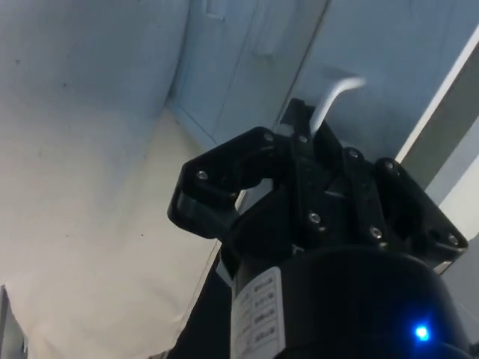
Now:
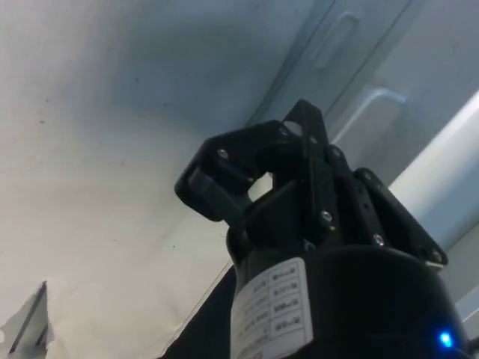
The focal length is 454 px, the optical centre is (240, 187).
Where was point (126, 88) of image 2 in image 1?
[10, 73]
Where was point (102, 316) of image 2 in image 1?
[86, 315]
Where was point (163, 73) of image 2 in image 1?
[48, 51]
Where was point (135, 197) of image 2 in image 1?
[71, 188]
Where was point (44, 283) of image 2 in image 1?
[3, 287]
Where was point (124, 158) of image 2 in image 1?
[41, 149]
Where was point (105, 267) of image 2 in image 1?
[68, 264]
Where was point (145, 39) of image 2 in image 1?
[11, 16]
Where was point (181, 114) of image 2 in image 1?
[89, 92]
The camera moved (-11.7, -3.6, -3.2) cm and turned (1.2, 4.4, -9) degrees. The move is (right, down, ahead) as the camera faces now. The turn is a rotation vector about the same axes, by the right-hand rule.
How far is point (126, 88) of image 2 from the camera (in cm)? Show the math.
In image 1: (10, 73)
Lens distortion: small
Corrected for the turn = (10, 73) rotated by (-1.2, -4.4, 9) degrees = (-13, 40)
Disparity in x = -13 - 126 = -139 px
Pixels from centre = -13 - 240 = -253 px
Depth = (focal length * move right - pixels from centre * move ahead) / disparity = (454 * (-11.7) - (-253) * (-3.2)) / (-139) = (-5311.8 - 809.6) / (-139) = -6121.4 / (-139) = 44.0 cm
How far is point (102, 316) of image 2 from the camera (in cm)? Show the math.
In image 1: (86, 315)
Lens distortion: small
Corrected for the turn = (86, 315) rotated by (-1.2, -4.4, 9) degrees = (25, 300)
Disparity in x = 25 - 102 = -77 px
Pixels from centre = 25 - 240 = -215 px
Depth = (focal length * move right - pixels from centre * move ahead) / disparity = (454 * (-11.7) - (-215) * (-3.2)) / (-77) = (-5311.8 - 688) / (-77) = -5999.8 / (-77) = 77.9 cm
